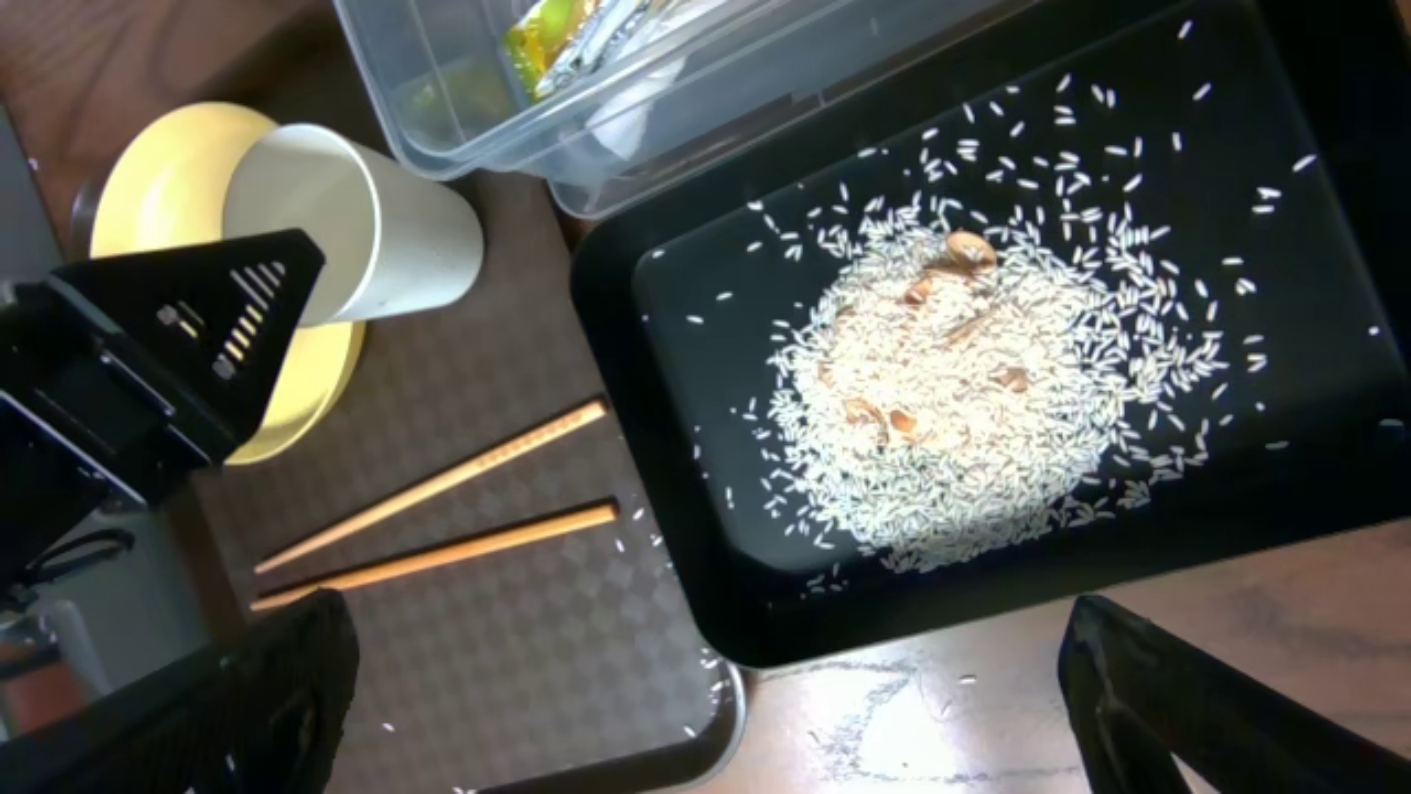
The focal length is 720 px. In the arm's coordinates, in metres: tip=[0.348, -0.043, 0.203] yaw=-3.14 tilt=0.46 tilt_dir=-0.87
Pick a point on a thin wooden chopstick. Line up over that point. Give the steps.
Thin wooden chopstick: at (585, 415)
Where the gripper would land: (855, 439)
Offset right in the image: about -0.122 m
Offset up in the image: about 0.004 m
Image right, in the arm's axes = (cos(yaw), sin(yaw)) = (cos(-3.14), sin(-3.14)) = (-1.000, -0.002)
Image up, in the arm's axes = (-sin(yaw), cos(yaw)) = (0.002, -1.000)
Move = offset right * image right + offset up * image up = -0.122 * (-1.000, -0.002) + 0.004 * (0.002, -1.000) = (0.122, -0.004) m
Goal = tip + move = (0.348, -0.043) + (0.122, -0.004) = (0.470, -0.047) m
Length of the move = sqrt(0.122^2 + (-0.004)^2) = 0.122 m
Lined up already (within 0.02 m)? 0.122 >= 0.02, so no
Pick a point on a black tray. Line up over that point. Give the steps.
Black tray: at (1306, 69)
Where the gripper would land: (855, 439)
Offset right in the image: about 0.143 m
Offset up in the image: about 0.131 m
Image right, in the arm's axes = (cos(yaw), sin(yaw)) = (cos(-3.14), sin(-3.14)) = (-1.000, -0.002)
Image up, in the arm's axes = (-sin(yaw), cos(yaw)) = (0.002, -1.000)
Move = offset right * image right + offset up * image up = 0.143 * (-1.000, -0.002) + 0.131 * (0.002, -1.000) = (-0.143, -0.131) m
Goal = tip + move = (0.348, -0.043) + (-0.143, -0.131) = (0.205, -0.174) m
Length of the move = sqrt((-0.143)^2 + (-0.131)^2) = 0.194 m
Lined up already (within 0.02 m)? 0.194 >= 0.02, so no
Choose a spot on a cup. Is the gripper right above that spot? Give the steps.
Cup: at (393, 228)
Where the gripper would land: (855, 439)
Offset right in the image: about -0.163 m
Offset up in the image: about 0.081 m
Image right, in the arm's axes = (cos(yaw), sin(yaw)) = (cos(-3.14), sin(-3.14)) = (-1.000, -0.002)
Image up, in the arm's axes = (-sin(yaw), cos(yaw)) = (0.002, -1.000)
Move = offset right * image right + offset up * image up = -0.163 * (-1.000, -0.002) + 0.081 * (0.002, -1.000) = (0.163, -0.081) m
Goal = tip + move = (0.348, -0.043) + (0.163, -0.081) = (0.511, -0.124) m
Length of the move = sqrt(0.163^2 + (-0.081)^2) = 0.182 m
Lined up (within 0.02 m)? 0.182 >= 0.02, so no
